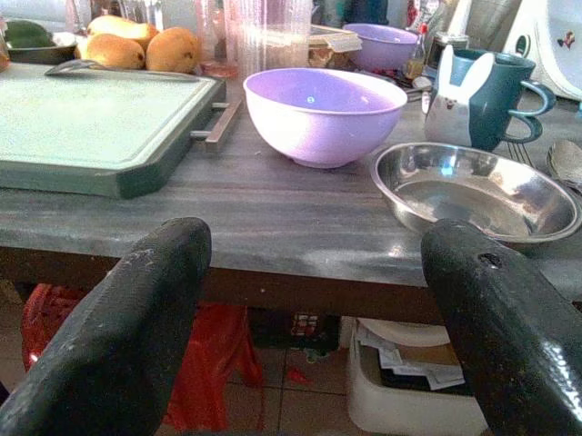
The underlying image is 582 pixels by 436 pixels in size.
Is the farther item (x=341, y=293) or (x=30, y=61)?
(x=30, y=61)

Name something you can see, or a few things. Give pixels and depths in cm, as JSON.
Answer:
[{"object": "purple bowl", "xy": [322, 113], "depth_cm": 26.4}]

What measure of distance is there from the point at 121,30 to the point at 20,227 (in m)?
0.45

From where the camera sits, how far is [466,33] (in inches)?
28.78

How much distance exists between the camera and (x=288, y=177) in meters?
0.31

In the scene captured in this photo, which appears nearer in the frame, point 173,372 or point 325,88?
point 173,372

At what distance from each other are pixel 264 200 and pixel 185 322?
0.20m

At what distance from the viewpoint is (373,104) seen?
13.85 inches

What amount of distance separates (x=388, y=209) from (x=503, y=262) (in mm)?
208

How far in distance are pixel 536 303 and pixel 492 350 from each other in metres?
0.01

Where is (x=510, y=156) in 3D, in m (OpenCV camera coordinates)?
(0.224, -0.061, 0.380)

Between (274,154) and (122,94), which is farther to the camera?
(122,94)

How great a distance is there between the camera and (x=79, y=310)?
2.40 inches

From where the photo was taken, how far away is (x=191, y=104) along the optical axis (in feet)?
1.29

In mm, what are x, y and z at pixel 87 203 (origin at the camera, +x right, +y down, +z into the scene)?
(-148, -9, 257)

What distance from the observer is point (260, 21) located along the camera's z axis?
0.43 metres

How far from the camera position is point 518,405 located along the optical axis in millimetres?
61

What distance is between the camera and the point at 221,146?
354 millimetres
